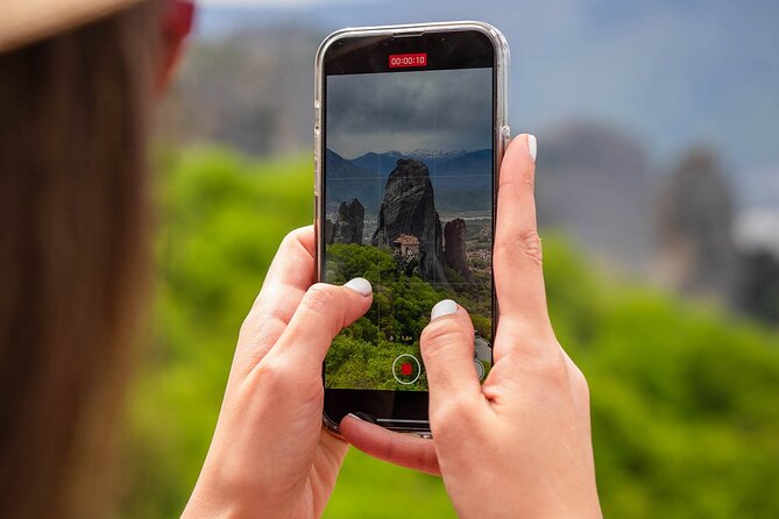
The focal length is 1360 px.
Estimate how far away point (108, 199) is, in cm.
30.0
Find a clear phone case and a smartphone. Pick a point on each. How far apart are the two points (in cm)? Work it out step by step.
Clear phone case: at (390, 32), depth ≈ 53.7 cm
Smartphone: at (405, 200), depth ≈ 53.3 cm
Offset in the image plane ≈ 6.7 cm
Depth offset = 53.7 - 53.3 = 0.4 cm
Distance = √(offset in the image plane² + depth offset²) = √(6.7² + 0.4²) = 6.7 cm
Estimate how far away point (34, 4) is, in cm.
28.6
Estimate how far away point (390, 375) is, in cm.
53.3
